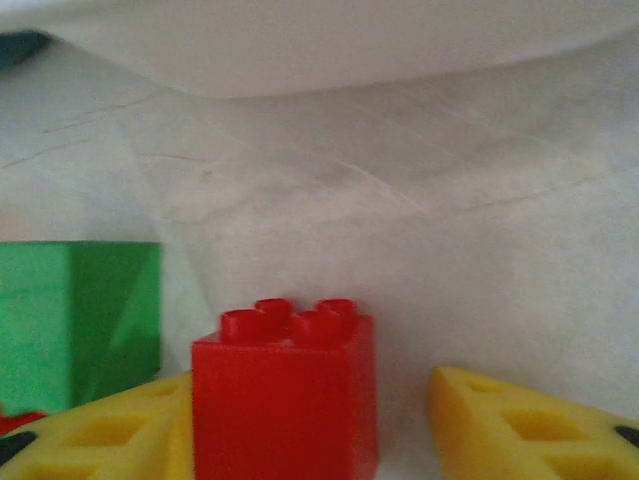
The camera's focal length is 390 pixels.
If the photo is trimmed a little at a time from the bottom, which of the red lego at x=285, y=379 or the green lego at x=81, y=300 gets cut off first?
the red lego
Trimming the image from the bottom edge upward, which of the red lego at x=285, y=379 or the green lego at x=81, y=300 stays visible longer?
the green lego
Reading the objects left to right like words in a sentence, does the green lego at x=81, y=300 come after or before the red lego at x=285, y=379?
before
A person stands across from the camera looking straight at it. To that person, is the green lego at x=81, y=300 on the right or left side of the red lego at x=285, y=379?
right
